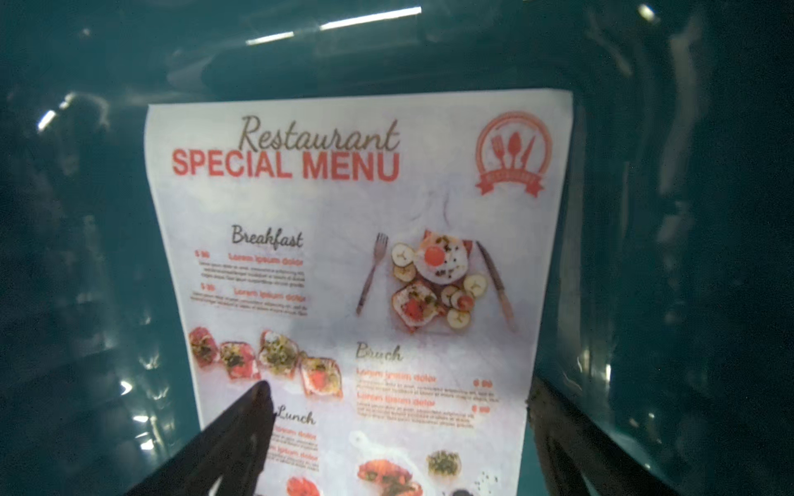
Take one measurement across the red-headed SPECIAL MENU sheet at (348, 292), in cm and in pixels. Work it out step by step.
True size ≈ 13.8 cm
Endpoints: (175, 292), (544, 292)
Size in pixels = 544 - 175 = 369 px
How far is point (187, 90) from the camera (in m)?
0.095
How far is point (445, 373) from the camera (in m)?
0.096
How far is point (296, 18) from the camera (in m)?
0.084
